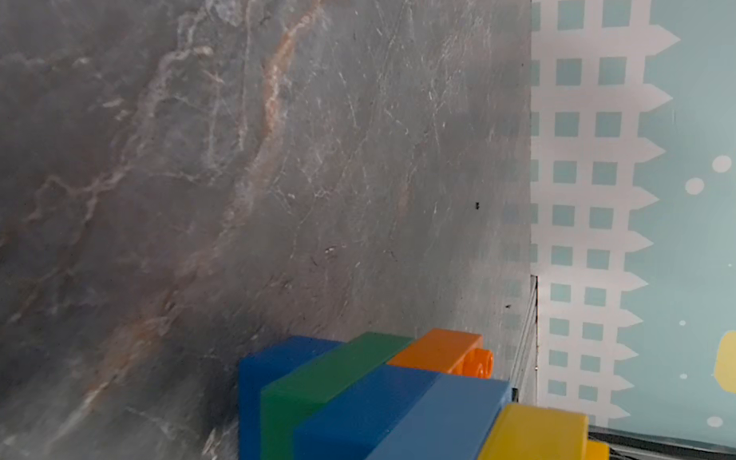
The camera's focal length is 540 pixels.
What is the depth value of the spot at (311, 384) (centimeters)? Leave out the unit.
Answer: 13.5
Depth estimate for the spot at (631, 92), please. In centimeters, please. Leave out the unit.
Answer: 62.7
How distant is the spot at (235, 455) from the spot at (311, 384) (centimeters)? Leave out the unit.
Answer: 3.9
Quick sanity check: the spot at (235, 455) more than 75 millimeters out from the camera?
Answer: yes
